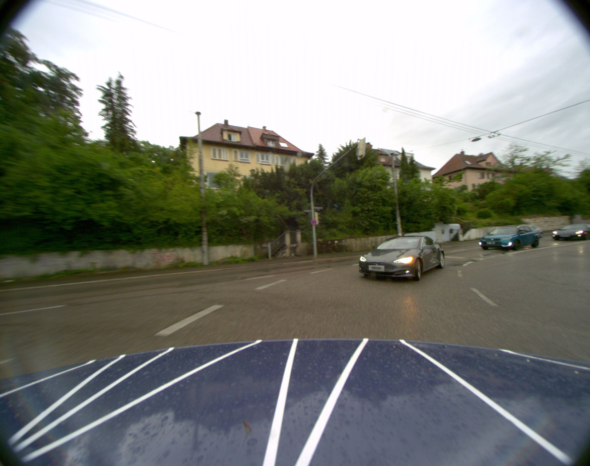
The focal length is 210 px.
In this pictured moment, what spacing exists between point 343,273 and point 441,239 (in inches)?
829

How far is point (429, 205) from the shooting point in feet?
67.5

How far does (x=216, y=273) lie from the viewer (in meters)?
10.6

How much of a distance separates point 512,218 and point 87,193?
48.0 meters

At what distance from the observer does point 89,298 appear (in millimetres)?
6446

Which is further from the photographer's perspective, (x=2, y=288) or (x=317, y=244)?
(x=317, y=244)

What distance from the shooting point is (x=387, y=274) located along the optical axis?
22.6 ft

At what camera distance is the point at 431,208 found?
21.4 meters

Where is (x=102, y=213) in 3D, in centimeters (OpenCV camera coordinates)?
(-880, -99, 942)

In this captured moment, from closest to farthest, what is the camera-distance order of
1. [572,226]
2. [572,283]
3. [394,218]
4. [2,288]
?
[572,283] → [2,288] → [394,218] → [572,226]

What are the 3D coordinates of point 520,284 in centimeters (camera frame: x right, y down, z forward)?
(740, 164, 685)

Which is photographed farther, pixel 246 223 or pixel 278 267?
pixel 246 223

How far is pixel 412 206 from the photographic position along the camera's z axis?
65.2 ft

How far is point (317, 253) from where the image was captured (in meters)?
16.7

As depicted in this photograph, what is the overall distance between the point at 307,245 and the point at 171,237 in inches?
371

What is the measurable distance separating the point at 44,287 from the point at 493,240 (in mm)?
24509

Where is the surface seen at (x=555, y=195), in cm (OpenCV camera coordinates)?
(3925, -595, 3129)

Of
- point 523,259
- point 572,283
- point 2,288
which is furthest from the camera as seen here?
point 523,259

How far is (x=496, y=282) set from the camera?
740cm

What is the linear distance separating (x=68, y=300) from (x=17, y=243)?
566cm

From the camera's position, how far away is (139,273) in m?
10.8

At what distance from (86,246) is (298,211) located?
41.5 feet

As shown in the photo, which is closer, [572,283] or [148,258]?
[572,283]
